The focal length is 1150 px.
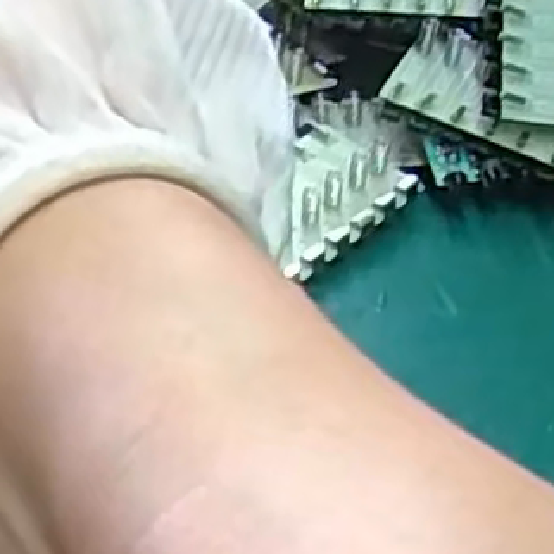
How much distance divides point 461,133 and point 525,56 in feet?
0.076

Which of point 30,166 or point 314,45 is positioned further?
point 314,45

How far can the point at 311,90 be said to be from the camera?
0.301 metres

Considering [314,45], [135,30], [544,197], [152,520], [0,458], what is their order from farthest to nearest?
[314,45] > [544,197] > [135,30] > [0,458] > [152,520]

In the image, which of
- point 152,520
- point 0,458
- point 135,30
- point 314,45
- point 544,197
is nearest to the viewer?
point 152,520

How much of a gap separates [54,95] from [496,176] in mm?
143

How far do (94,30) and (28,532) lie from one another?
7.5 centimetres

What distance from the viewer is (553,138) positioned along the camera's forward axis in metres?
0.269

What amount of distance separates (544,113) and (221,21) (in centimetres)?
9.4

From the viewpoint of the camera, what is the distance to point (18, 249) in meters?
0.142

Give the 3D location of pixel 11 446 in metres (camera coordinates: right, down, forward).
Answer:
(-0.031, 0.020, 0.134)

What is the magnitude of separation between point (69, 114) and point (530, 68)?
14.6 cm

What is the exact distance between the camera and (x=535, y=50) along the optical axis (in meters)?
0.272

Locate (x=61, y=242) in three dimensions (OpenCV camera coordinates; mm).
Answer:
(-27, -4, 143)

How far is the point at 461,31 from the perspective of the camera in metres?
0.287

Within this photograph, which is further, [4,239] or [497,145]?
[497,145]

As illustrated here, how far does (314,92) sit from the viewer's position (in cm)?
30.0

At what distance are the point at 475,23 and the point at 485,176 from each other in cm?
4.2

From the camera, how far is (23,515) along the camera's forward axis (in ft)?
0.434

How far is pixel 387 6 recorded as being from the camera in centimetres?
29.0

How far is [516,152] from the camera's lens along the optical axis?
10.67 inches

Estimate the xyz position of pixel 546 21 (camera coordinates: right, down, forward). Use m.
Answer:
(0.064, -0.061, 0.275)
